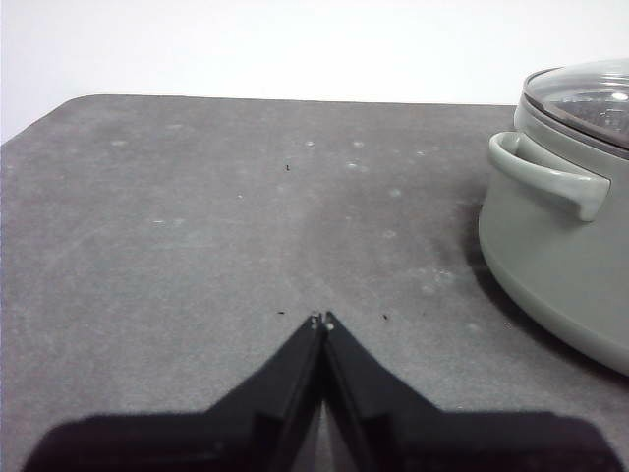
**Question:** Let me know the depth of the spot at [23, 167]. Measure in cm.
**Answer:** 48.8 cm

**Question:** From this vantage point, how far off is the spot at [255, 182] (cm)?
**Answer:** 48.1 cm

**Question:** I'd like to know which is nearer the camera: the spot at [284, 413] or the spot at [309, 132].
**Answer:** the spot at [284, 413]

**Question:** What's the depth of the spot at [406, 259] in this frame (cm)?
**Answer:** 37.1 cm

